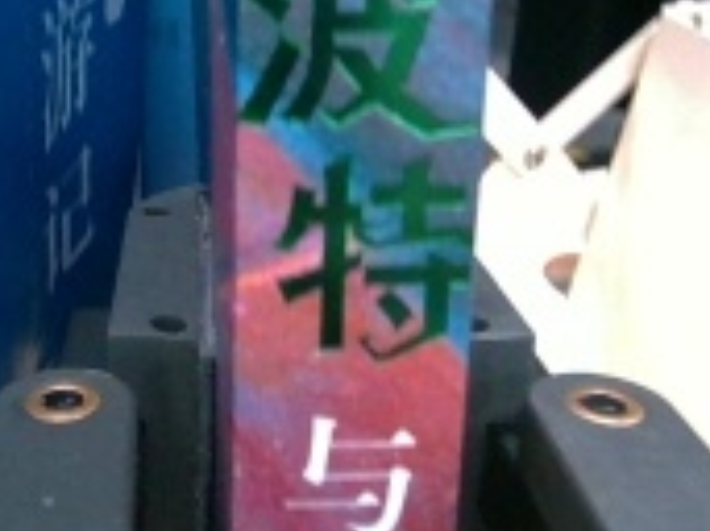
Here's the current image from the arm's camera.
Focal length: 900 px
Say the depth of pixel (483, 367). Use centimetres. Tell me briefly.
The depth of pixel (483, 367) is 8.2 cm.

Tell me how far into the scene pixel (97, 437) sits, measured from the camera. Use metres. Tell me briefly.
The distance between the lens and pixel (97, 437) is 0.068 m.

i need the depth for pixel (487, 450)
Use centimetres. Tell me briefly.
The distance between the lens and pixel (487, 450) is 8.3 cm.

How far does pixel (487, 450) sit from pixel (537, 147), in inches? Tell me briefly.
The actual distance between pixel (537, 147) and pixel (487, 450) is close to 8.9 in.

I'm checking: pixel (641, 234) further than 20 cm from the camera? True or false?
true

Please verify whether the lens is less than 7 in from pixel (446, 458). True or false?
true

